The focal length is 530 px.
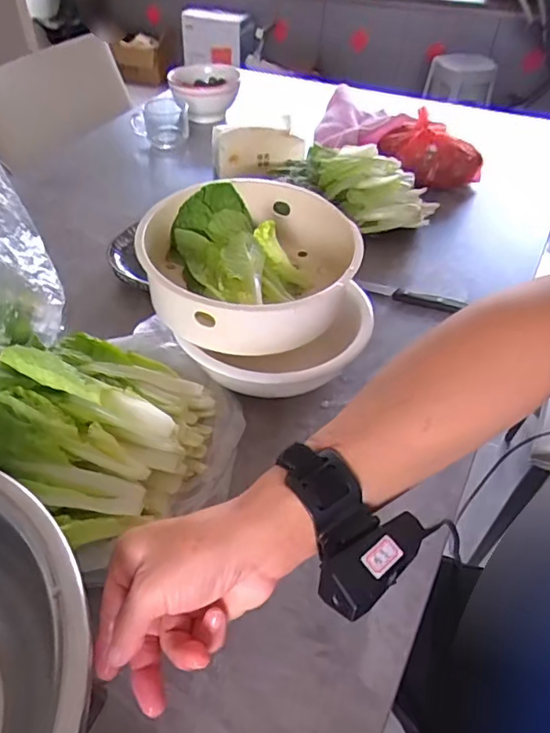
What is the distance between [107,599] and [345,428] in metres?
0.192

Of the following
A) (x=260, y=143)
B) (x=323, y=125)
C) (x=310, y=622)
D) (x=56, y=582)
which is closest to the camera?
(x=56, y=582)

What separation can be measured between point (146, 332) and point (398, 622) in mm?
367

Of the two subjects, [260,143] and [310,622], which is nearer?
[310,622]

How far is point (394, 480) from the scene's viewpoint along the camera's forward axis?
339 millimetres

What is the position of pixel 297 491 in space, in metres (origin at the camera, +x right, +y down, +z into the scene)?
(0.013, 0.074, 0.313)

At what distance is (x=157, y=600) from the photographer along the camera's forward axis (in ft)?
0.972

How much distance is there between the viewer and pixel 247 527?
0.301 metres

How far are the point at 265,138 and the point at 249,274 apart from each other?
43.1 cm

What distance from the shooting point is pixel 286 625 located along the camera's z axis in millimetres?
375

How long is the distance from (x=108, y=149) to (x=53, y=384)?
0.780 meters

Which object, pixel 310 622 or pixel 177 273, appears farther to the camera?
pixel 177 273

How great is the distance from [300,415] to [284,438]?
29 millimetres

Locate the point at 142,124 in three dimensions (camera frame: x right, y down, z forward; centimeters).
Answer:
(-23.5, -42.5, 95.3)

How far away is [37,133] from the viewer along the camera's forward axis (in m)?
1.011

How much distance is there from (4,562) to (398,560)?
270mm

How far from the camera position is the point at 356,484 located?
0.321 metres

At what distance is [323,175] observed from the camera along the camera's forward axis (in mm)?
707

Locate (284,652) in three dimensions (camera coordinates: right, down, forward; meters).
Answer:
(0.007, 0.200, 0.363)

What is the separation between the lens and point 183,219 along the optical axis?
0.568 metres

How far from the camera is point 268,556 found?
30.8 cm

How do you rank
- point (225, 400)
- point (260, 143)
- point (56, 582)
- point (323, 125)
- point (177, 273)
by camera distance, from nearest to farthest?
1. point (56, 582)
2. point (225, 400)
3. point (177, 273)
4. point (260, 143)
5. point (323, 125)

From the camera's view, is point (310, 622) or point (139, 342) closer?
point (310, 622)
